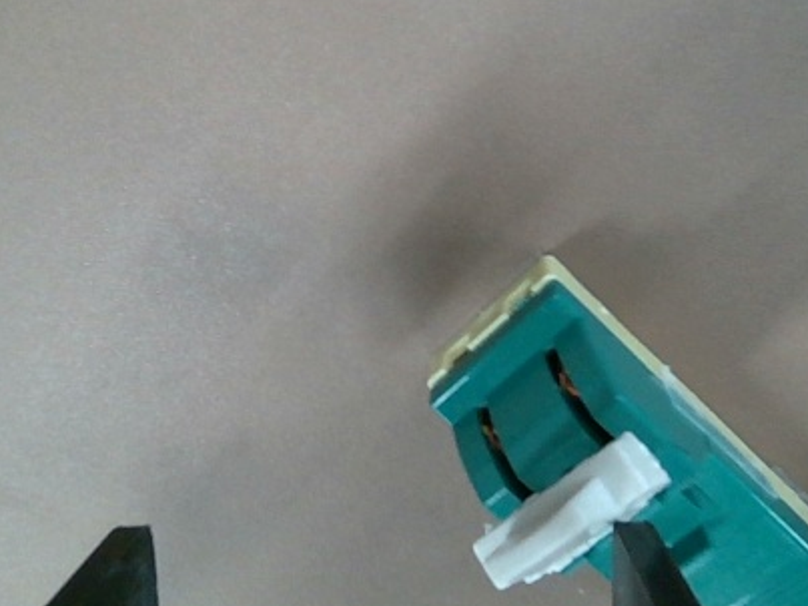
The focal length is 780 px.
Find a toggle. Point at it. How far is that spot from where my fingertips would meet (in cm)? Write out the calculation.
Where the fingertips would meet: at (382, 536), depth ≈ 16.4 cm
Toggle: at (570, 514), depth ≈ 15.8 cm
Ahead = object depth − fingertip depth = 15.8 − 16.4 = -0.6 cm
Right of the fingertips ≈ 3.9 cm
Down from the fingertips ≈ -0.6 cm
Distance = √(ahead² + right² + down²) = √((-0.6)² + 3.9² + (-0.6)²) = 4.0 cm
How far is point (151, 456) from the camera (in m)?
0.232
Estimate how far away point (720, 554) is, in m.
0.182
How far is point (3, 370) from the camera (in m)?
0.228
